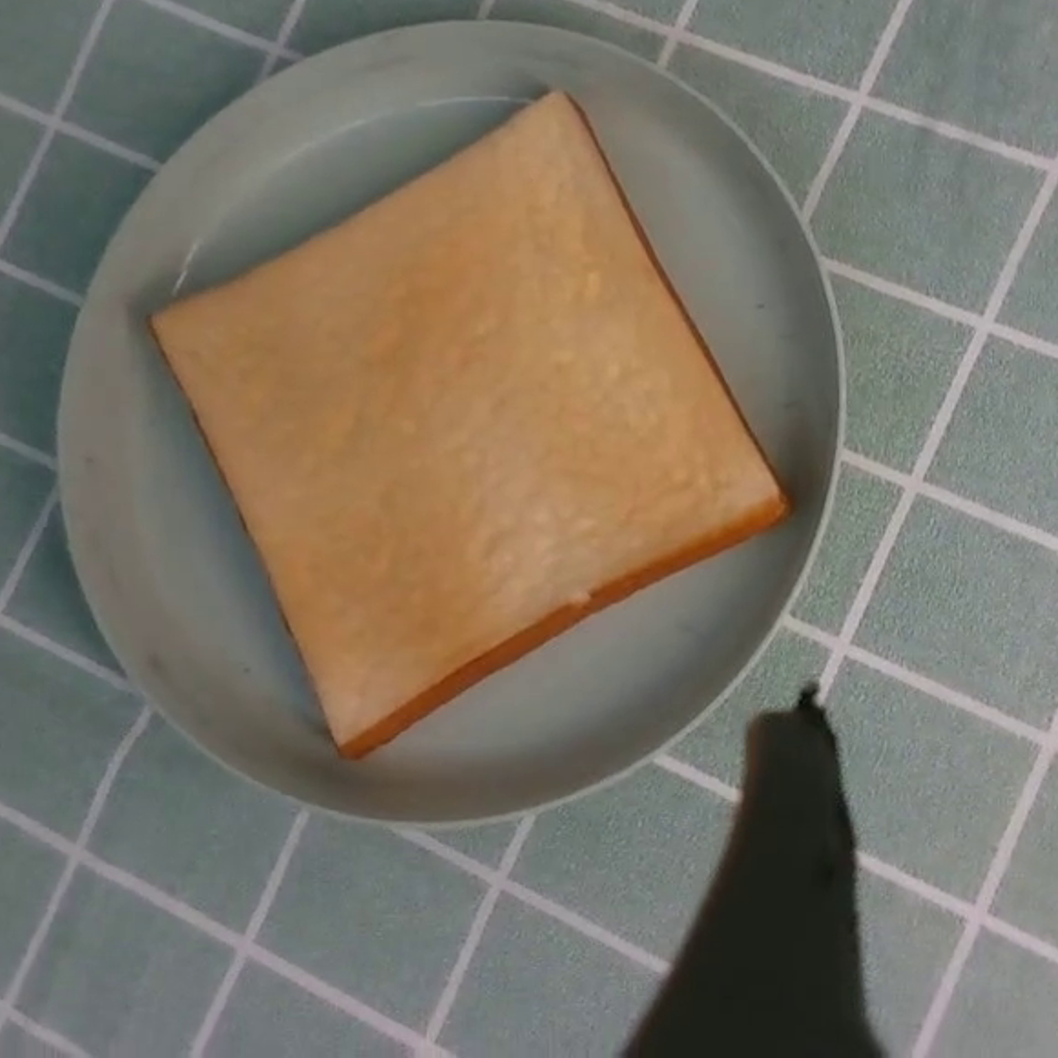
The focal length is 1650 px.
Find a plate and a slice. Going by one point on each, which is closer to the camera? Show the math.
Plate: pixel (365, 115), depth ≈ 42.2 cm
Slice: pixel (464, 407), depth ≈ 37.7 cm
Compare the depths: 37.7 < 42.2
Answer: slice
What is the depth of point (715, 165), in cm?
39.3
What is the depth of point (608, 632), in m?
0.38
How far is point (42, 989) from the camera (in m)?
0.41
